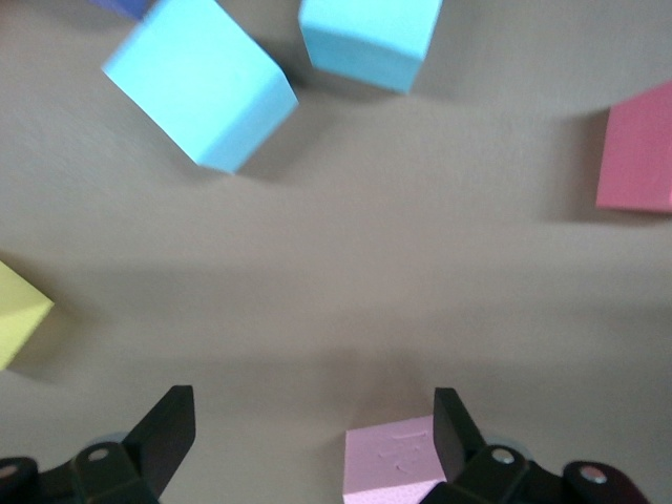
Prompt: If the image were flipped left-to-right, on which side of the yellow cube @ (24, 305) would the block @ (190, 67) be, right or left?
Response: left

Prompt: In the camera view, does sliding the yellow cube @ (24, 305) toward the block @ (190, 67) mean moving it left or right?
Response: right

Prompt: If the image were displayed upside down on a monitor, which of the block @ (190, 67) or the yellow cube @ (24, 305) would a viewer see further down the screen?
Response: the block

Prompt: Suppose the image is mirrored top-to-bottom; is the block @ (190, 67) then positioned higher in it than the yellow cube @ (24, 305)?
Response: no

